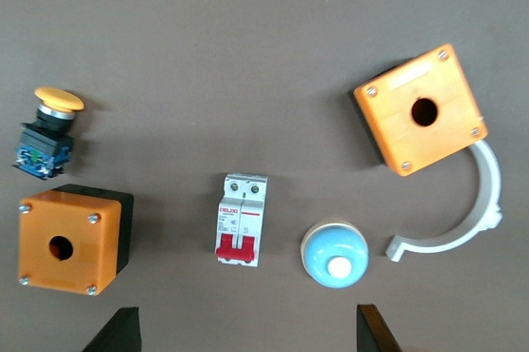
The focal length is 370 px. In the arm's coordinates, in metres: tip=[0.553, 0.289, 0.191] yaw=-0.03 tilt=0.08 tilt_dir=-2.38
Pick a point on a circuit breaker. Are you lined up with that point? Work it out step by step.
Circuit breaker: pixel (242, 205)
Where the gripper would land: (270, 204)
Error right in the picture ≈ -0.018 m
Error up in the picture ≈ 0.014 m
Picture right, in the arm's axes = (cos(yaw), sin(yaw)) = (cos(-0.03), sin(-0.03)) = (1.000, -0.030)
Picture up, in the arm's axes = (-sin(yaw), cos(yaw)) = (0.030, 1.000)
Move = error right * picture right + error up * picture up = -0.018 * (1.000, -0.030) + 0.014 * (0.030, 1.000) = (-0.018, 0.015) m
Target = tip + move = (0.553, 0.289) + (-0.018, 0.015) = (0.535, 0.304) m
Length of the move = sqrt((-0.018)^2 + 0.015^2) = 0.023 m
Lined up (within 0.02 m)? 0.023 >= 0.02, so no
